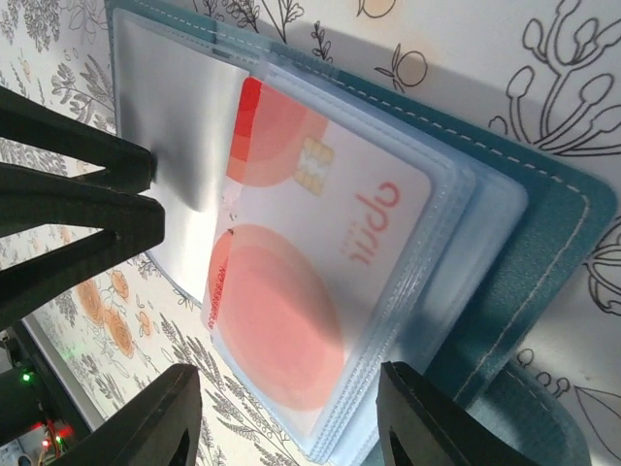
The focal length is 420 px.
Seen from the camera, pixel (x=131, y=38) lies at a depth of 0.144 m.
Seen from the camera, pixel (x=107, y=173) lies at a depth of 0.146 m.
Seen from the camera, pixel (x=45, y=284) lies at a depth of 0.116 m.
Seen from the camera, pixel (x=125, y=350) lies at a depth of 0.242 m.
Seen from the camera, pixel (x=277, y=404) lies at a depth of 0.122 m.
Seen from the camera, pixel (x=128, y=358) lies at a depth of 0.242 m.
